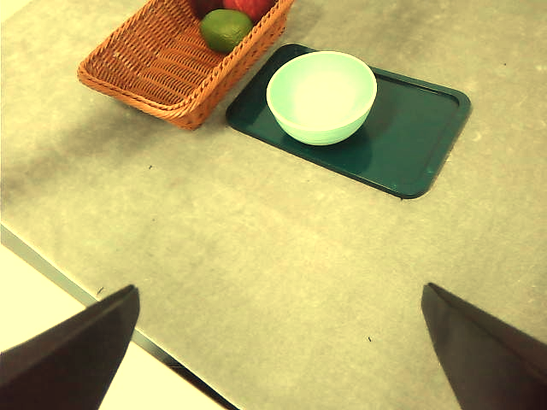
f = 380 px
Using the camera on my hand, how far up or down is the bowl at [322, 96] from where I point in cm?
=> That's 2.4 cm up, gripper frame.
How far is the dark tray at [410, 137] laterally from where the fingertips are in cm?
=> My estimate is 14.9 cm right.
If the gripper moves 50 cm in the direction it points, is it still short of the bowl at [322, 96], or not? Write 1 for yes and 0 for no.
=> 0
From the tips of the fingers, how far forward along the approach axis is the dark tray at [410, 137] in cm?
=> Approx. 33.5 cm.
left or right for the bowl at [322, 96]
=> Right, no doubt.
